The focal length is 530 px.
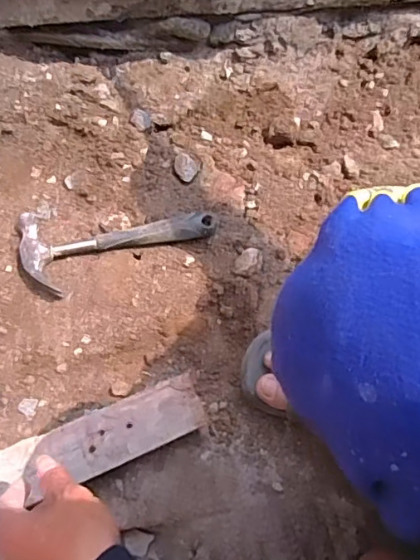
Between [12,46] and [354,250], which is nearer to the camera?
[354,250]

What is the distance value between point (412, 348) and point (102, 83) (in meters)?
0.645

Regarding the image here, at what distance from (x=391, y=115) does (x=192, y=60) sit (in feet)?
1.037

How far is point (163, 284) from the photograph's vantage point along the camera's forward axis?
655mm

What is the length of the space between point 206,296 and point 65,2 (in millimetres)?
421

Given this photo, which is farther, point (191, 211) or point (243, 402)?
point (191, 211)

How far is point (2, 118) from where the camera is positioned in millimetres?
667

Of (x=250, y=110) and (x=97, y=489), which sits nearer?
(x=97, y=489)

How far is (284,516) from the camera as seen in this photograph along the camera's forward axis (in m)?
0.596

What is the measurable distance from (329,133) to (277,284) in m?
0.260

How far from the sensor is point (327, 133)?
2.553ft

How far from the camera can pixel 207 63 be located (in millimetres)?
763

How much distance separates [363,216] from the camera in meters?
0.237

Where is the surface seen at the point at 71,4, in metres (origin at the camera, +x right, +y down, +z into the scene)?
(-0.181, -0.360, 0.657)

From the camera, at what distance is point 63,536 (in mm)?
342

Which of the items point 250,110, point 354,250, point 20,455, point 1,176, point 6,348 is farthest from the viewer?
point 250,110

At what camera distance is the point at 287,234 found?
28.32 inches

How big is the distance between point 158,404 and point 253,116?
450mm

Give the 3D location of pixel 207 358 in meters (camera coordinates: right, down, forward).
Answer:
(-0.005, 0.095, 0.652)

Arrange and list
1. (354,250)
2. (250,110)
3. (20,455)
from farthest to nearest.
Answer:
(250,110)
(20,455)
(354,250)

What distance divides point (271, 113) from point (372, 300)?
63.4cm

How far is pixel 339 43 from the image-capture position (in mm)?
806

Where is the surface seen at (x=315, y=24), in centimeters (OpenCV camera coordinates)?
(15.8, -38.5, 77.9)
